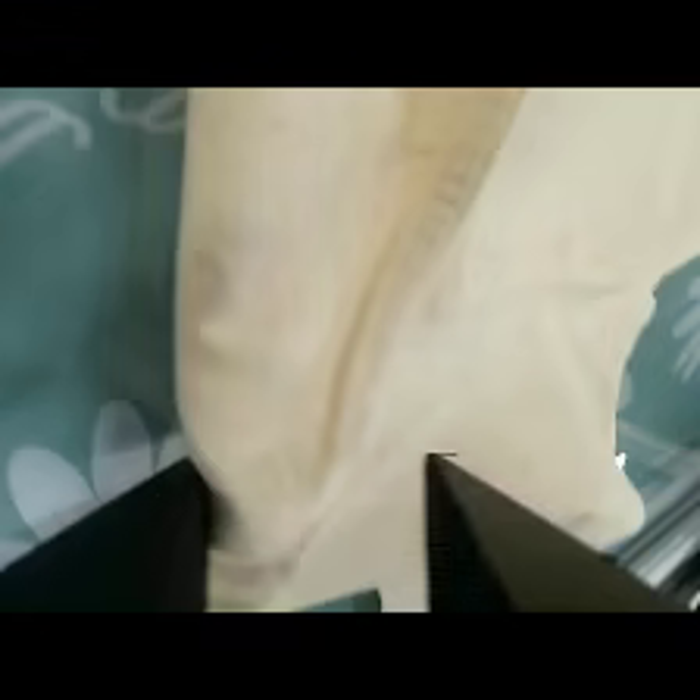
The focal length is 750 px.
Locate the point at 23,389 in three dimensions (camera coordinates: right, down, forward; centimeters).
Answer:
(-5.3, 0.5, 13.2)

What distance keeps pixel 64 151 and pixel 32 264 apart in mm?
19

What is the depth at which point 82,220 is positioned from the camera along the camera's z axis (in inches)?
4.84

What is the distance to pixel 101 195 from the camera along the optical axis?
123 millimetres

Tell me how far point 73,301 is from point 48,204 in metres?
0.018

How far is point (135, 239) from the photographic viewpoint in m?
0.130

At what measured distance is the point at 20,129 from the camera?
0.110 m

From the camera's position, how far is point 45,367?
0.132m

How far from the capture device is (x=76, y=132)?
0.115 m

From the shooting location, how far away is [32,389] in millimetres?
133

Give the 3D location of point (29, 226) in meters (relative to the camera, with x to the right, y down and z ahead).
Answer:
(-0.047, -0.021, 0.118)

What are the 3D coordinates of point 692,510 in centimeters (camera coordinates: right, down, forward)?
(22.2, 9.0, 45.5)

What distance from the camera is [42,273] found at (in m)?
0.123

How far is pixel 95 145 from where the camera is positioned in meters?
0.118
